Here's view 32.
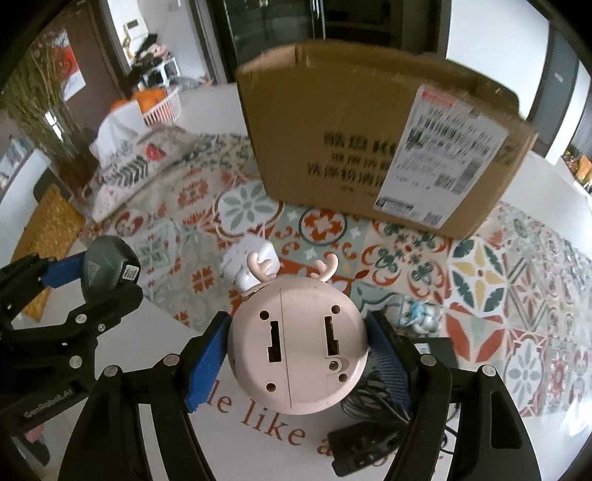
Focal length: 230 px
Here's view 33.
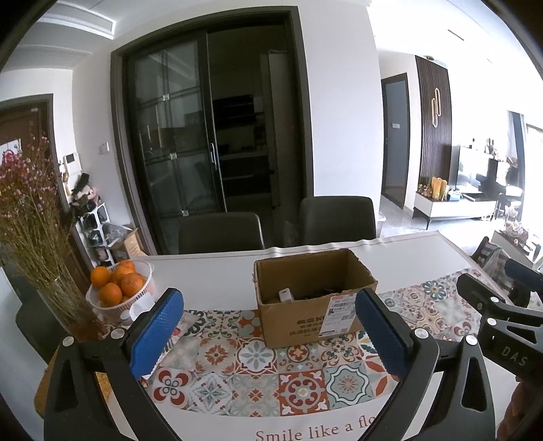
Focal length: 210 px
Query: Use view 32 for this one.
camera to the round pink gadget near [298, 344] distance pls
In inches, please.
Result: 3.8
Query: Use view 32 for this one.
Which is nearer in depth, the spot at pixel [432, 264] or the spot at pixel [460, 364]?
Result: spot at pixel [460, 364]
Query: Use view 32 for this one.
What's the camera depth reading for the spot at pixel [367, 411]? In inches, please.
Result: 4.7
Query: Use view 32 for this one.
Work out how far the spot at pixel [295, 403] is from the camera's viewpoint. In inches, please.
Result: 3.4
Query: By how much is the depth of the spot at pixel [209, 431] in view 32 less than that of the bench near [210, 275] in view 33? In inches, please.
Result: 21.1
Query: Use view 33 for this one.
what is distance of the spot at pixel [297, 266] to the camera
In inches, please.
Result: 19.4
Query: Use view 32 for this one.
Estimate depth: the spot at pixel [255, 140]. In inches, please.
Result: 7.2
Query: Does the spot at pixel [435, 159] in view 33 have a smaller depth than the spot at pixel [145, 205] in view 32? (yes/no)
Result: no
